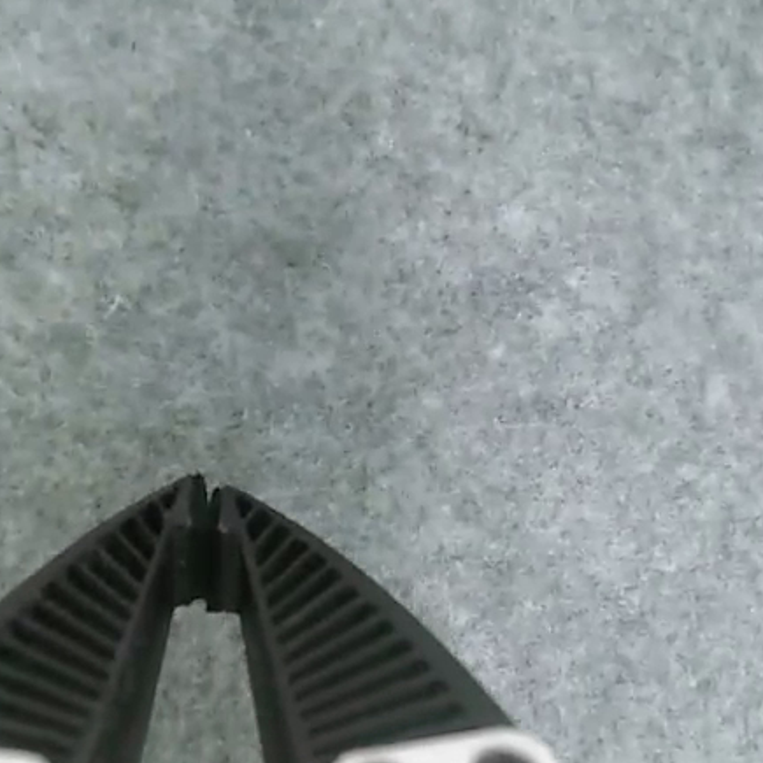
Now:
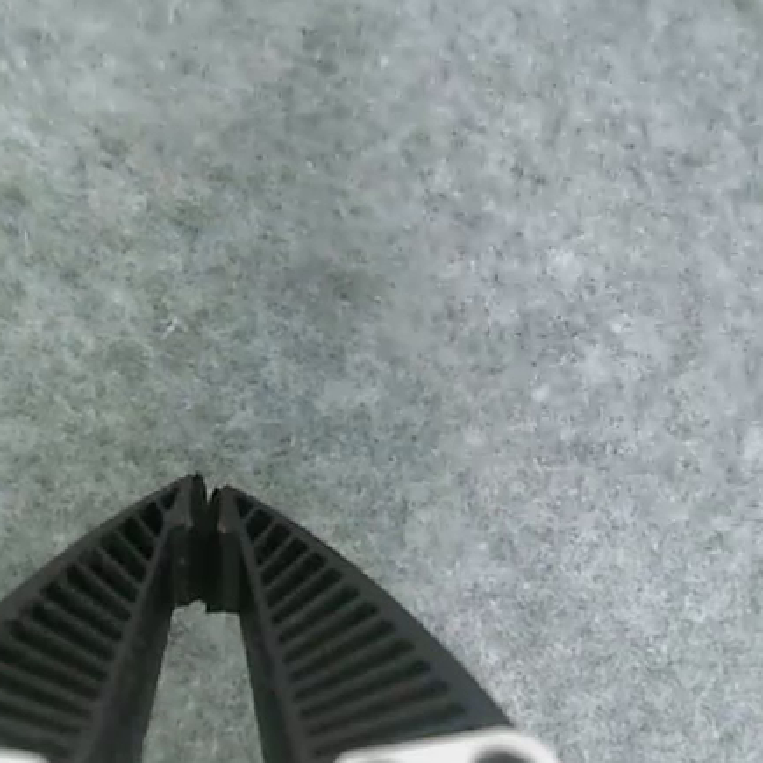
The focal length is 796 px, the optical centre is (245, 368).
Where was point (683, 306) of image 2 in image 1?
[639, 255]
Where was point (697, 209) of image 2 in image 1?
[648, 157]
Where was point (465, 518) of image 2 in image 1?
[427, 481]
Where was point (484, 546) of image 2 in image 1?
[448, 508]
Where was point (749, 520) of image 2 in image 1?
[717, 466]
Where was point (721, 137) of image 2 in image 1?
[670, 83]
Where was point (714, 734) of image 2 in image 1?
[691, 681]
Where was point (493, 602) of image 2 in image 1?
[459, 564]
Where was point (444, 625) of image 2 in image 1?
[411, 590]
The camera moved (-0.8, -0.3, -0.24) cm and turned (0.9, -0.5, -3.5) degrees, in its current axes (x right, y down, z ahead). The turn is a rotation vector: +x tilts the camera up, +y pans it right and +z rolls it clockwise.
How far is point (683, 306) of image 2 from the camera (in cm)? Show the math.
Match in image 1: (639, 255)
Lens distortion: small
Without the rotation = (639, 255) rotated by (-0.9, 0.5, 3.5) degrees = (653, 292)
Parallax in x = 653 - 683 = -30 px
Pixels from centre = 653 - 245 = 408 px
Depth = (focal length * move right - pixels from centre * move ahead) / parallax = (796 * (-0.8) - 408 * (-0.24)) / (-30) = (-636.8 - (-97.92)) / (-30) = -538.88 / (-30) = 18.0 cm
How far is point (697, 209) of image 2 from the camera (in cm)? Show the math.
Match in image 1: (648, 157)
Lens distortion: small
Without the rotation = (648, 157) rotated by (-0.9, 0.5, 3.5) degrees = (667, 195)
Parallax in x = 667 - 697 = -30 px
Pixels from centre = 667 - 245 = 422 px
Depth = (focal length * move right - pixels from centre * move ahead) / parallax = (796 * (-0.8) - 422 * (-0.24)) / (-30) = (-636.8 - (-101.28)) / (-30) = -535.52 / (-30) = 17.9 cm
